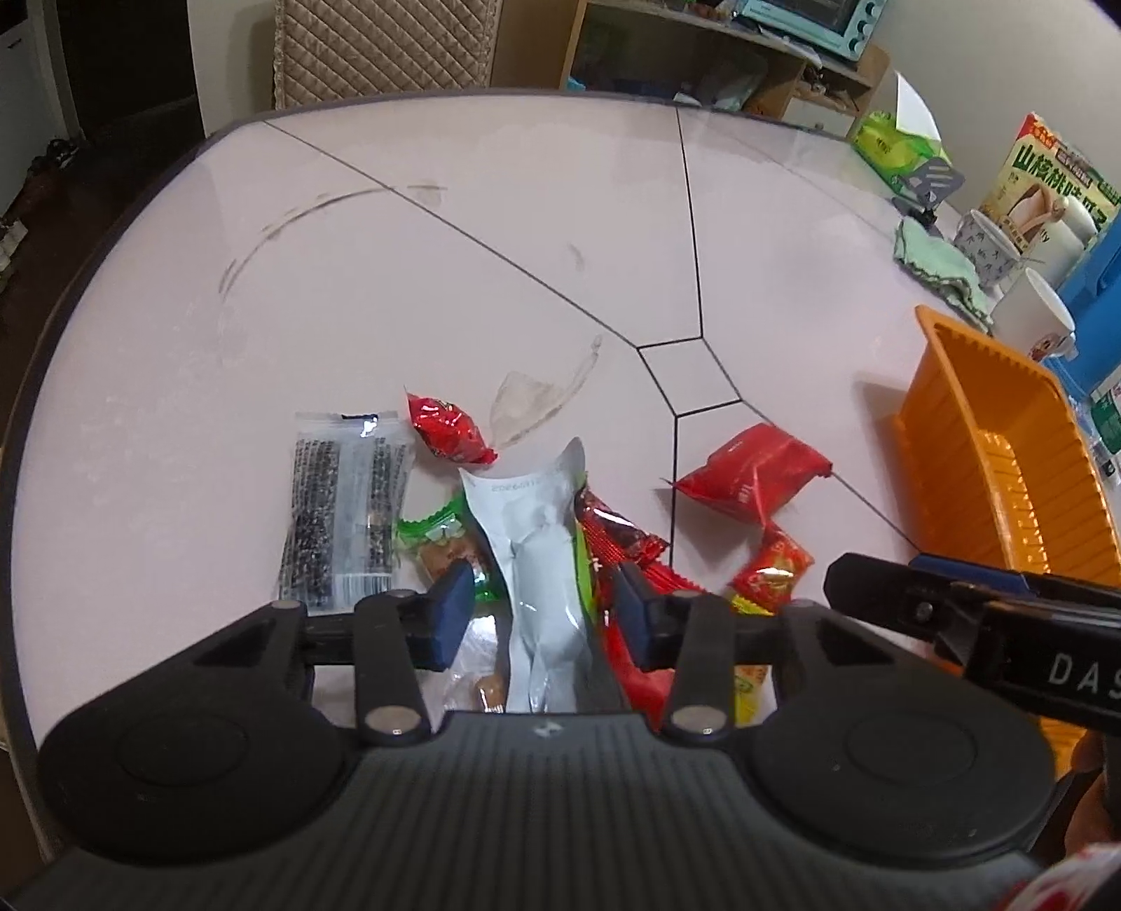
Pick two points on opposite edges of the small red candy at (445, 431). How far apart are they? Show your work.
Real size ≈ 2.0 cm
Edge pixels: (427, 444), (468, 415)
Size in pixels = √((468 − 427)² + (444 − 415)²) = 50 px
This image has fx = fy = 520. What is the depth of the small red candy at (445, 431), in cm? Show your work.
Depth = focal length × real size / size in pixels = 520 × 2.0 / 50 = 20.8 cm
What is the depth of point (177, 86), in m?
1.615
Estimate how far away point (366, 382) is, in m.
0.230
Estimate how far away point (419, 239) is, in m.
0.288
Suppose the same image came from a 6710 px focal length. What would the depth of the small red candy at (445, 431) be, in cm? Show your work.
Depth = focal length × real size / size in pixels = 6710 × 2.0 / 50 = 268.4 cm
